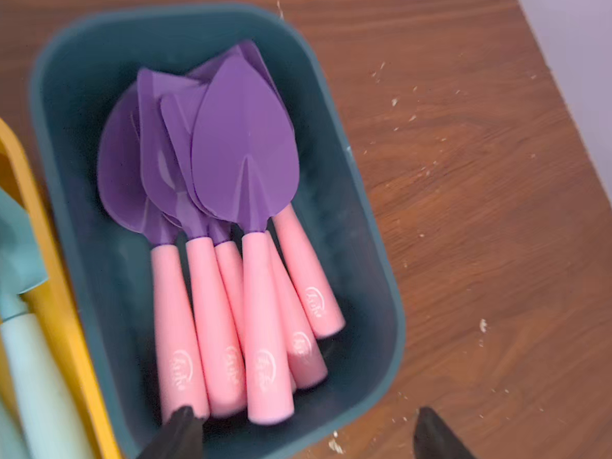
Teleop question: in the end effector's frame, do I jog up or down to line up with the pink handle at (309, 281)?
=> down
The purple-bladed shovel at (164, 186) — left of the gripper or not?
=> Yes
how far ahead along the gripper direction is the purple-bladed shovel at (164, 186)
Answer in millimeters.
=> 143
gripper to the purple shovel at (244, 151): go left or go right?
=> left
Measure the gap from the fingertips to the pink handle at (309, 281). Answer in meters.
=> 0.150
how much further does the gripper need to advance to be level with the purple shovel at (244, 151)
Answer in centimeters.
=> 16.6
